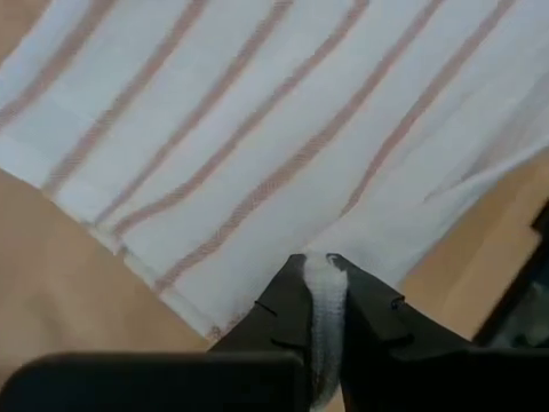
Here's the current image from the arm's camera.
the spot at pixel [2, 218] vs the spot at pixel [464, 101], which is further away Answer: The spot at pixel [464, 101]
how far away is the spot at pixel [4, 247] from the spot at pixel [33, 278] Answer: 2.1 centimeters
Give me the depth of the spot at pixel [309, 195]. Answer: 20.8 centimeters
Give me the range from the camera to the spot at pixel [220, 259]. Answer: 20.8 centimeters
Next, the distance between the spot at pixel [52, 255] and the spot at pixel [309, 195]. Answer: 14.1 centimeters
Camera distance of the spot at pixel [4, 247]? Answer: 19.0 centimeters
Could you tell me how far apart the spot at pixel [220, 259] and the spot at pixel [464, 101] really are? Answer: 17.3 centimeters
